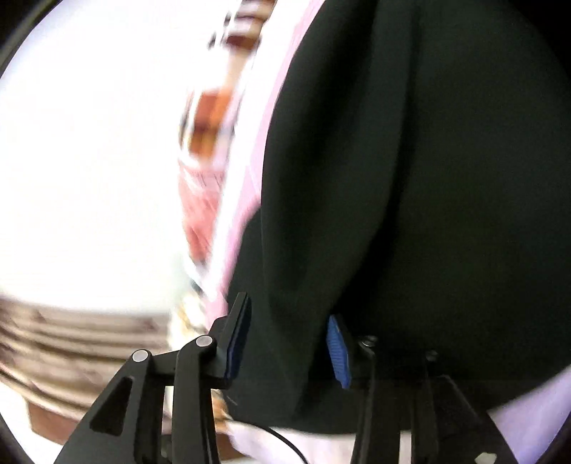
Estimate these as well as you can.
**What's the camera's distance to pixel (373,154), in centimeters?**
9.8 centimeters

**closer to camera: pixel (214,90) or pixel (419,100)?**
Pixel (419,100)

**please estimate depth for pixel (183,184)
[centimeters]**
58.6 centimeters

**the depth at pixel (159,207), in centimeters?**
73.9 centimeters

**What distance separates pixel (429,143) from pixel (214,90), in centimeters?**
49.1 centimeters

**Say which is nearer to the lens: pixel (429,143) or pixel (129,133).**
Pixel (429,143)

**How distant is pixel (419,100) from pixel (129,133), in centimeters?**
75.6 centimeters

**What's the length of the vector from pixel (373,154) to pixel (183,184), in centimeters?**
61.0 centimeters

